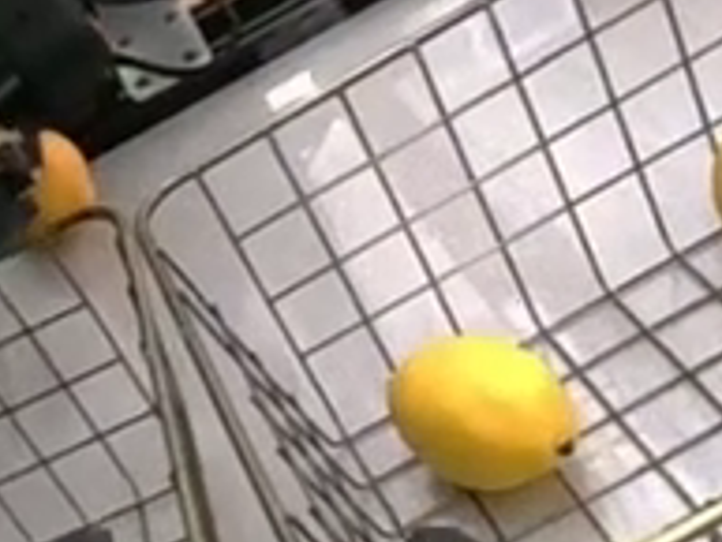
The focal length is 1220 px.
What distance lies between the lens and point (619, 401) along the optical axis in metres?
0.45

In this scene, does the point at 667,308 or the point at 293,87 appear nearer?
the point at 667,308

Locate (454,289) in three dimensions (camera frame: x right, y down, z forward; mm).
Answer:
(37, 9, 518)

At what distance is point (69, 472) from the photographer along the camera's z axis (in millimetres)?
517

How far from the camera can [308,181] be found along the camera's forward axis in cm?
61.0

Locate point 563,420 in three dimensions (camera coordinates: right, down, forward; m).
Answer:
(0.065, 0.050, 0.416)

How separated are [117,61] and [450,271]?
29.2 centimetres

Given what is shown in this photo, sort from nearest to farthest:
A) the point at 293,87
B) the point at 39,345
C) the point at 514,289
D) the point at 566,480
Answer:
the point at 566,480 < the point at 514,289 < the point at 39,345 < the point at 293,87

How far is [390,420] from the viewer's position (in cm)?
43.5

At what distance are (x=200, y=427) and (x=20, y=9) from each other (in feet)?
0.78

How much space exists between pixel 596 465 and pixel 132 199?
32.1 centimetres

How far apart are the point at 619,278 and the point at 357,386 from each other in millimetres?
109

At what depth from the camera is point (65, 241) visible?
648mm

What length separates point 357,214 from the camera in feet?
1.89

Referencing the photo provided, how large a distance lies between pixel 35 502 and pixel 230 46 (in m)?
0.31

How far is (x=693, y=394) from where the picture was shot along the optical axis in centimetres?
44.3

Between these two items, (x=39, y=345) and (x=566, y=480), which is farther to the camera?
(x=39, y=345)

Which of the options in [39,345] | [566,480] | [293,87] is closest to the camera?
[566,480]

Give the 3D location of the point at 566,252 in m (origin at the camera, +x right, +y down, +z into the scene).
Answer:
(0.080, -0.006, 0.513)

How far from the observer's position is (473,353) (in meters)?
0.42

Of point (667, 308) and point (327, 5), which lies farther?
point (327, 5)

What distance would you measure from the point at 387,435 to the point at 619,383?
0.09m

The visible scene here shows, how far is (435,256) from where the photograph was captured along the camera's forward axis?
1.761 feet
